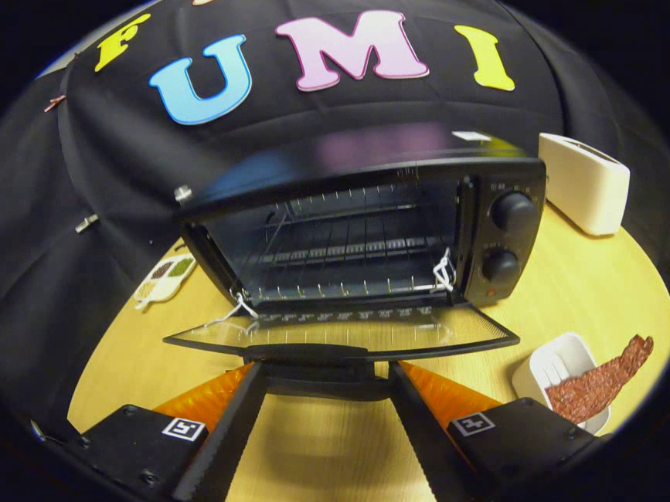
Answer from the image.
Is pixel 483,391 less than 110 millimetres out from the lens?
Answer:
no
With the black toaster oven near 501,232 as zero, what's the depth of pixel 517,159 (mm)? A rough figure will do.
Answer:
-38 millimetres
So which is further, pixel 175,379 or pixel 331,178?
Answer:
pixel 175,379
